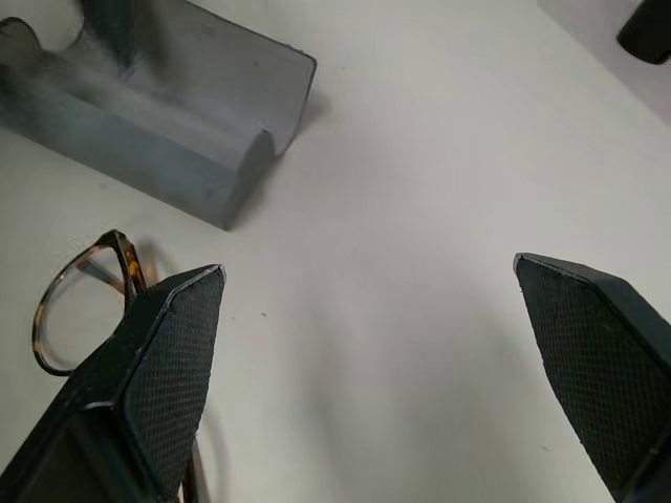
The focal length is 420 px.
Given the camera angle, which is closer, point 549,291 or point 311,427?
point 549,291

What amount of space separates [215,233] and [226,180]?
27mm

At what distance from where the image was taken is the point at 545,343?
0.089 m

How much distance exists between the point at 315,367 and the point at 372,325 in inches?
1.32

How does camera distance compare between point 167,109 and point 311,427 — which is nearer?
point 311,427

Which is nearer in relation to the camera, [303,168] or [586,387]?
[586,387]

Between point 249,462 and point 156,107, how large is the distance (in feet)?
0.615

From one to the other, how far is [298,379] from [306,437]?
0.023 m

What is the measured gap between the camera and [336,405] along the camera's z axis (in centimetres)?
17.2

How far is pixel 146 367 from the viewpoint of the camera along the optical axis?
2.44 inches

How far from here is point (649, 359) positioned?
0.198 ft

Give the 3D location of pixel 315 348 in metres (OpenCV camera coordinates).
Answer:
(-0.007, 0.043, 0.183)

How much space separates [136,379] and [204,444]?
113mm

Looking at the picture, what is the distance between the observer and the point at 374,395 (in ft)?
0.580

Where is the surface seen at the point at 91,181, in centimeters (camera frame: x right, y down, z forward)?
(-11.9, -3.5, 20.5)

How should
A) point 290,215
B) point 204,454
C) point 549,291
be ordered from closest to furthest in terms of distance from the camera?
point 549,291
point 204,454
point 290,215

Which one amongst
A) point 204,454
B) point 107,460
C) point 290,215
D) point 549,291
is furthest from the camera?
point 290,215

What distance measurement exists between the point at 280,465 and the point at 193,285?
0.107 metres

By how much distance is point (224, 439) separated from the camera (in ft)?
0.518

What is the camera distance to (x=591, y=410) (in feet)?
0.239

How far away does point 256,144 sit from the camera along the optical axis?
21.7 centimetres

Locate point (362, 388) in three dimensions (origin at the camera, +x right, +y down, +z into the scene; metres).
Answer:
(0.014, 0.059, 0.178)

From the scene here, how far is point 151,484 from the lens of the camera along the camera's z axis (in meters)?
0.064
